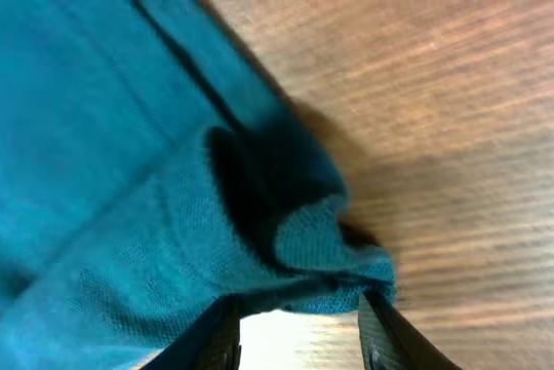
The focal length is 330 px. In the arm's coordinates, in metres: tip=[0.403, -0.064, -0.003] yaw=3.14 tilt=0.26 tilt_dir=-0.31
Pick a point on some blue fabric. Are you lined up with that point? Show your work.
Blue fabric: at (164, 189)
Spot straight below the gripper: (308, 301)
Gap right in the image ≈ -0.042 m
Gap up in the image ≈ 0.031 m
Image right, in the arm's axes = (cos(yaw), sin(yaw)) = (cos(3.14), sin(3.14)) = (-1.000, 0.002)
Image up, in the arm's axes = (-sin(yaw), cos(yaw)) = (-0.002, -1.000)
Move = gap right * image right + gap up * image up = -0.042 * (-1.000, 0.002) + 0.031 * (-0.002, -1.000) = (0.042, -0.031) m
Goal = tip + move = (0.403, -0.064) + (0.042, -0.031) = (0.445, -0.095) m
Length of the move = sqrt(0.042^2 + (-0.031)^2) = 0.052 m
Lined up (within 0.02 m)? 0.052 >= 0.02, so no
